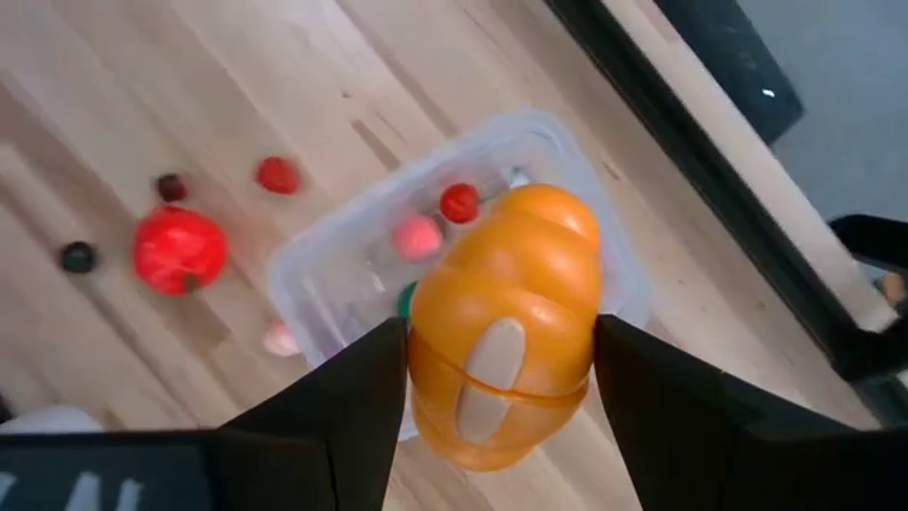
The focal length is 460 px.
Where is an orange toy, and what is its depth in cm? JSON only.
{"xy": [505, 300], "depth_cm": 8.9}
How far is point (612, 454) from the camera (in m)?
0.319
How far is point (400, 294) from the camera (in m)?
0.318
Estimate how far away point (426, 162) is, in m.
0.216
